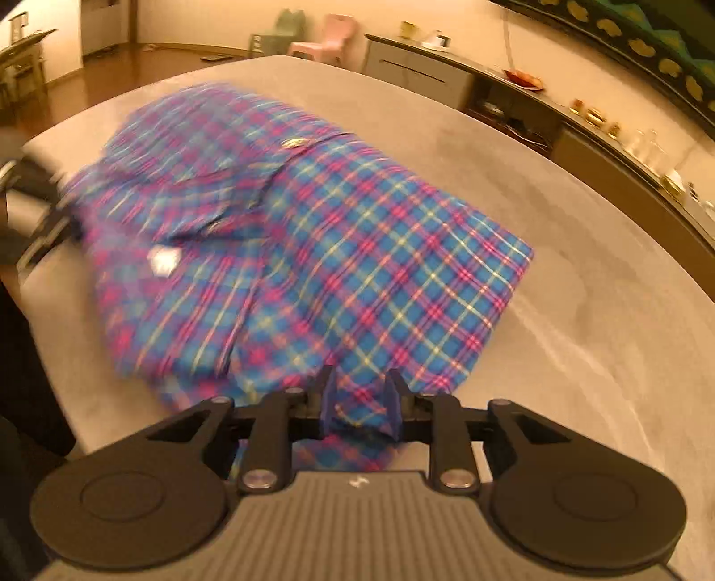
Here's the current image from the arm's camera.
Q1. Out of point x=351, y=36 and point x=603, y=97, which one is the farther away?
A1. Point x=351, y=36.

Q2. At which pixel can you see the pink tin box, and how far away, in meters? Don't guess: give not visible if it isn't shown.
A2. not visible

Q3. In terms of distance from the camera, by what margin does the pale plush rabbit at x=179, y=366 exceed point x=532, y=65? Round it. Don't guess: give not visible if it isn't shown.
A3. not visible

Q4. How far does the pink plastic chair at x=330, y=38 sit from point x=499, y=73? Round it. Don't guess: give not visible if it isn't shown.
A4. 1.2 meters.

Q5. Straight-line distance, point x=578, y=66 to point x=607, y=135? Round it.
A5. 0.4 meters.

